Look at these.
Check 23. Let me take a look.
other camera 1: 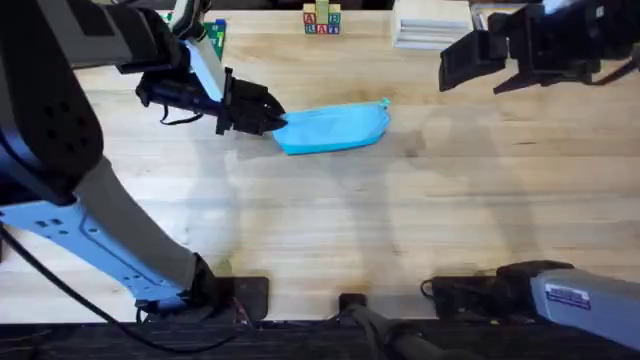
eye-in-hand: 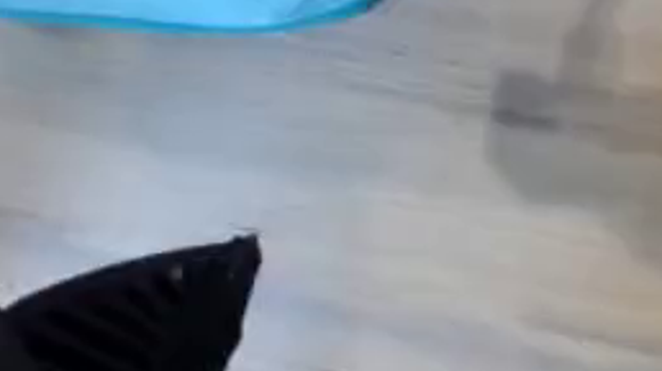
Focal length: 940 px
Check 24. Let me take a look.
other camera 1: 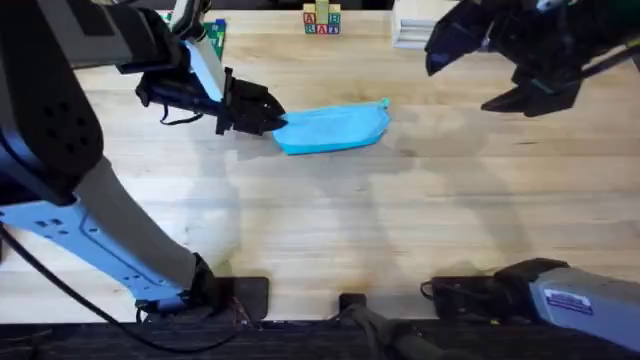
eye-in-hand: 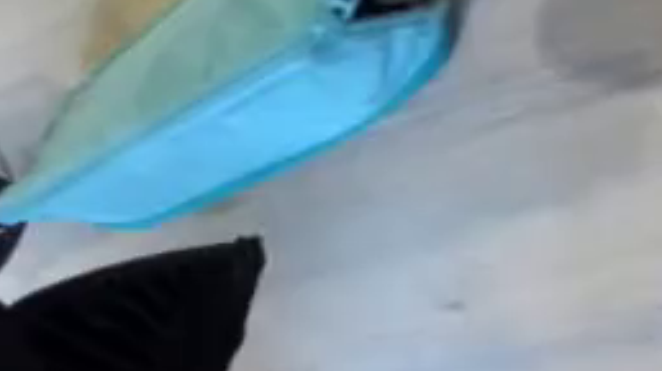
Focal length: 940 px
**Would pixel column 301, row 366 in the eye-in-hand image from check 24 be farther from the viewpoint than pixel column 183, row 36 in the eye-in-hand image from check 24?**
yes

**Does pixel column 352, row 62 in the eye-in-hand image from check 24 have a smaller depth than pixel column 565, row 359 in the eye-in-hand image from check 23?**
yes

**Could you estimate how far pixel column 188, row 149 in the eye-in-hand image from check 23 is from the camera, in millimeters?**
451

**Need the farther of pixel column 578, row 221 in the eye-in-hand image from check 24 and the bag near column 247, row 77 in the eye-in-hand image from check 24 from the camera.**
pixel column 578, row 221 in the eye-in-hand image from check 24

